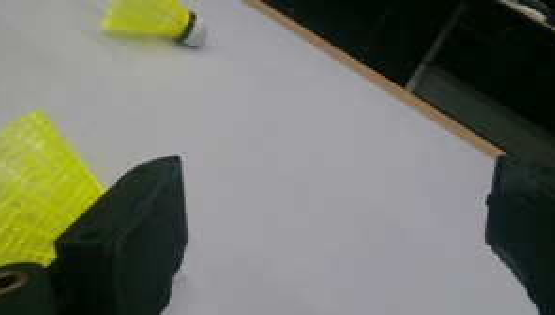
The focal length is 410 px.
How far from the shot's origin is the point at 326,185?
284 millimetres

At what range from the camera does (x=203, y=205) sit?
228 millimetres

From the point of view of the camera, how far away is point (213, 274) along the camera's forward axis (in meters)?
0.197

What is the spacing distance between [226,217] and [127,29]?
19.6 cm

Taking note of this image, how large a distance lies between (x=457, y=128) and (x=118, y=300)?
20.41 inches

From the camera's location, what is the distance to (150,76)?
31.0 centimetres

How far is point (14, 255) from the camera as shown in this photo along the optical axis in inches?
5.68

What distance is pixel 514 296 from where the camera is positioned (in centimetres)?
26.3

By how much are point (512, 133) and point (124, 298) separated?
1875mm

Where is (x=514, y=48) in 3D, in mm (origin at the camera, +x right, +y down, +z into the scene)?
(947, -435, 1581)

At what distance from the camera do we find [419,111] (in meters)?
0.512

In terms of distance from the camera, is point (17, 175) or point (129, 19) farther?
point (129, 19)

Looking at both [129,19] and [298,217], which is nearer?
[298,217]

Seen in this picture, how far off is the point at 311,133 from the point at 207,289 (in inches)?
6.76

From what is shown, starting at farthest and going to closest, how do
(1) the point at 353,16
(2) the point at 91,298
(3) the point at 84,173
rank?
1. (1) the point at 353,16
2. (3) the point at 84,173
3. (2) the point at 91,298

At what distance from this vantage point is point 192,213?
22.2cm

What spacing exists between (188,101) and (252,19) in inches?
8.58

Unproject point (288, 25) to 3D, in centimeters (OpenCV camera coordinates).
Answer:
(1.7, -18.3, 57.0)

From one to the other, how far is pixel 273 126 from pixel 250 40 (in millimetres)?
151

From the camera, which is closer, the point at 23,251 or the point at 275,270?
the point at 23,251

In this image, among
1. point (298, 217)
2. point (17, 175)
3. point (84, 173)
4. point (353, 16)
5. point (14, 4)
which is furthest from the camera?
point (353, 16)

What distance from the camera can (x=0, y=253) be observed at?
143 mm

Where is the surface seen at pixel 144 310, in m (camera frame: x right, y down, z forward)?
(-0.024, 0.027, 0.075)
